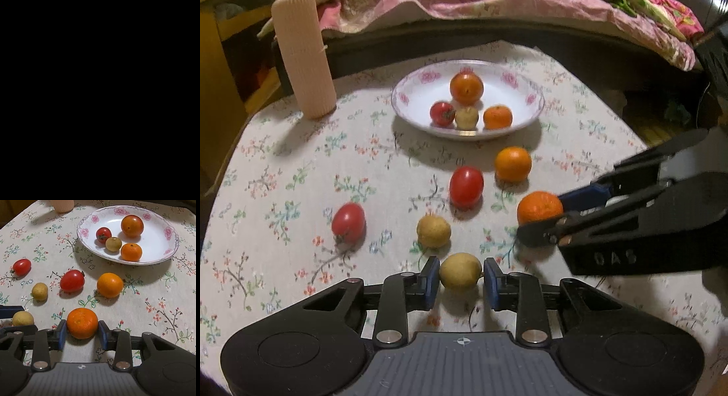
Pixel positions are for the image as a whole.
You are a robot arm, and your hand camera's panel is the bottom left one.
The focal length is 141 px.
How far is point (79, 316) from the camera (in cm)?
13.8
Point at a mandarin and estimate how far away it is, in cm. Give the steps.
Position in the image: (82, 323)
Endpoints: (82, 307), (82, 339)
Size in pixels = 339 - 307 = 32 px
Actual size ≈ 3.3 cm
Distance from the camera = focal length · actual size / size in pixels = 141 · 3.3 / 32 = 14.5 cm
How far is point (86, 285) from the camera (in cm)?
20.9
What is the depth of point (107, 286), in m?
0.174
